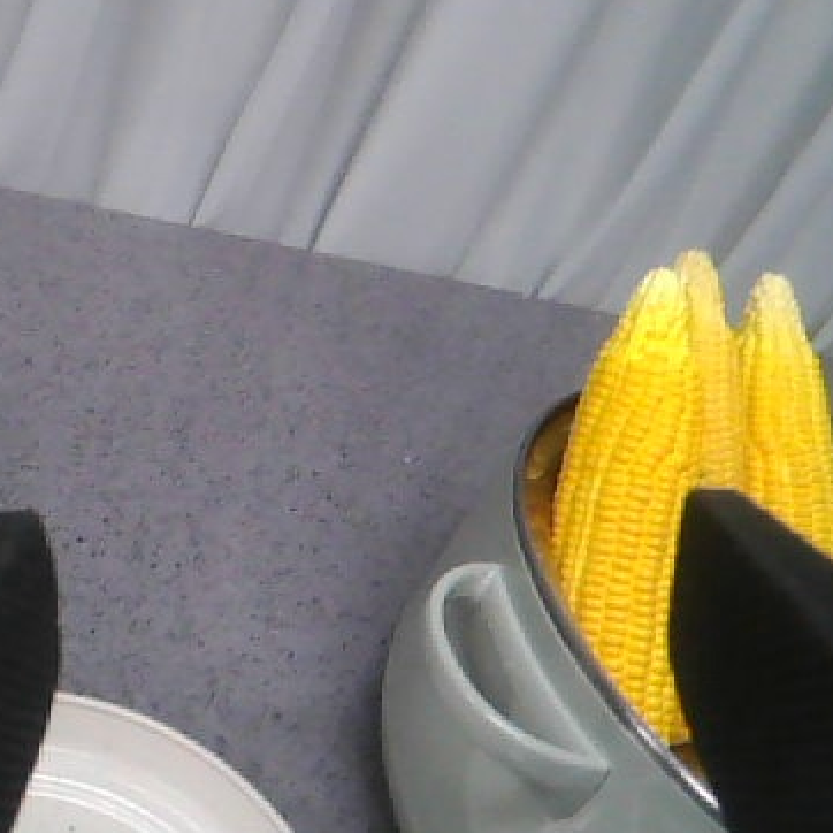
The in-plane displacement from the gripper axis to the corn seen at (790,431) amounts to 16.8 centimeters right and 14.0 centimeters down.
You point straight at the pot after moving 5.1 centimeters right and 17.8 centimeters down.
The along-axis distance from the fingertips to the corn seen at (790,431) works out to 28.5 centimeters.
